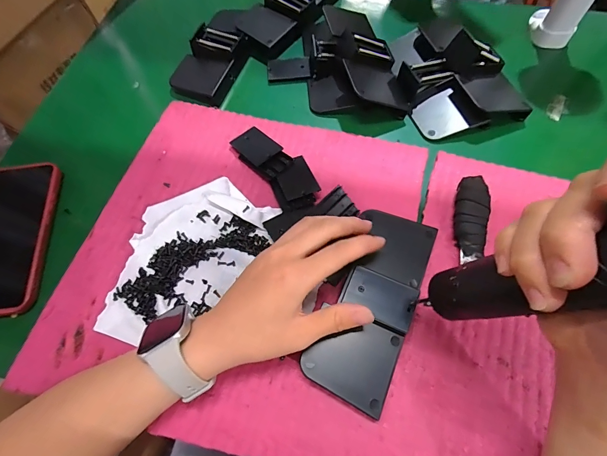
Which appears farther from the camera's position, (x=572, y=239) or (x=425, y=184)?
(x=425, y=184)

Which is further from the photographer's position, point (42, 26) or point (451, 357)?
point (42, 26)

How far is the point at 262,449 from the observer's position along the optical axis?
26.1 centimetres

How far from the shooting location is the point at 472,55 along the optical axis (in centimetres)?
37.2

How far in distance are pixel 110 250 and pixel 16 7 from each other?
1132 mm

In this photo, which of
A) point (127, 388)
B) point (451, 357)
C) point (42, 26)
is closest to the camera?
point (127, 388)

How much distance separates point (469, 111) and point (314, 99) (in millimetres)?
177

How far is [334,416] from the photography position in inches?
10.54

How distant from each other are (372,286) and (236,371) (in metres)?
0.13

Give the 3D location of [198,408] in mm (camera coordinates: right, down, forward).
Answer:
(-84, 145, 273)

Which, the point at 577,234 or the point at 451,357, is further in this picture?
the point at 451,357

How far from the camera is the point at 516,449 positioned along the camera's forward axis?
0.25 meters

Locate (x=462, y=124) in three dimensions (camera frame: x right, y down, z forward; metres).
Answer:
(0.177, -0.116, 0.380)

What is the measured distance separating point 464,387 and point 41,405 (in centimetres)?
33.0

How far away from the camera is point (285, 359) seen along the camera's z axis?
288 millimetres

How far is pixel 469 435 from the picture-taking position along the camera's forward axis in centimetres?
25.8

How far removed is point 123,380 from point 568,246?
279 mm

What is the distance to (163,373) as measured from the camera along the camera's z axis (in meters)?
0.24

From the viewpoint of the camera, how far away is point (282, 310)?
0.24m

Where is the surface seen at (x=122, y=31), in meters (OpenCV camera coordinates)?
(-0.267, -0.289, 0.501)

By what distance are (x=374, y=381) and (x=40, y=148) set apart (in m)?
0.49

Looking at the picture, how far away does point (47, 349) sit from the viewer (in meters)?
0.30

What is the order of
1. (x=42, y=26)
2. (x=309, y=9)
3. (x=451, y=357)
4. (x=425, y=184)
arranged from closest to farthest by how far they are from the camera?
(x=451, y=357) < (x=425, y=184) < (x=309, y=9) < (x=42, y=26)
